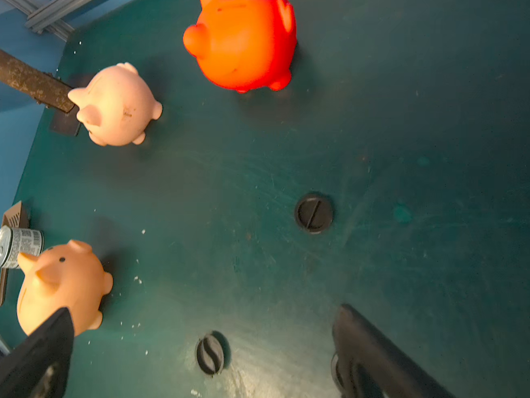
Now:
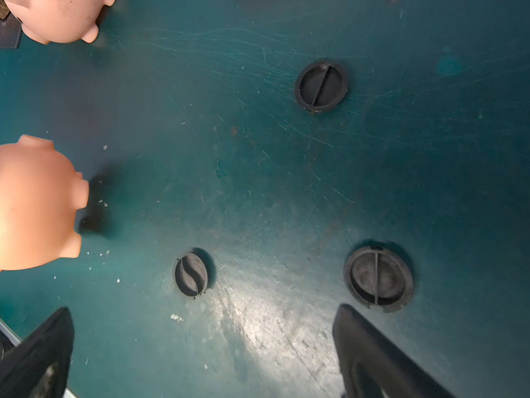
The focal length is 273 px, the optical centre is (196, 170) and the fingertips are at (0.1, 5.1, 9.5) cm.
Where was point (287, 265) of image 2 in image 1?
[289, 355]
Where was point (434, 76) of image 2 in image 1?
[392, 219]
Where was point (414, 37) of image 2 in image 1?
[378, 188]
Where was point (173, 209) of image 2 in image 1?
[198, 294]
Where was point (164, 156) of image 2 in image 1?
[192, 247]
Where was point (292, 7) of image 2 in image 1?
[293, 149]
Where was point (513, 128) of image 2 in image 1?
[447, 268]
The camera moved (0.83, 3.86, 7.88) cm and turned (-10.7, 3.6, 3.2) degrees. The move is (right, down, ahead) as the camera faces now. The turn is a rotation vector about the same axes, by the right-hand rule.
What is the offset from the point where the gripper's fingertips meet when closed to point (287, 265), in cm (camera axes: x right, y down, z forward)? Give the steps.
In image 1: (289, 355)
Lens distortion: small
Corrected for the turn = (289, 355) rotated by (10.7, -3.6, -3.2) degrees = (270, 281)
Parallax in x = 270 - 287 = -17 px
Pixels from centre = 270 - 196 = 74 px
Depth = (focal length * move right - pixels from centre * move ahead) / parallax = (273 * 0.83 - 74 * 7.88) / (-17) = (226.59 - 583.12) / (-17) = -356.53 / (-17) = 21.0 cm
Right of the camera: about 7.0 cm
Down from the camera: about 6.7 cm
From the fingertips = (right, down, depth) - fingertips = (7.0, 6.7, 21.0) - (0.1, 5.1, 9.5) = (6.9, 1.6, 11.5) cm
Between the fingers? no
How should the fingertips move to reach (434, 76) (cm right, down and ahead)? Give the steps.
In image 1: (392, 219)
Lens distortion: small, but non-square pixels can throw off triangulation
Estimated depth: about 16.6 cm
Right of the camera: about 14.5 cm
Down from the camera: about -5.3 cm
From the fingertips = (right, down, depth) - fingertips = (14.5, -5.3, 16.6) - (0.1, 5.1, 9.5) = (14.4, -10.4, 7.1) cm
Between the fingers? no
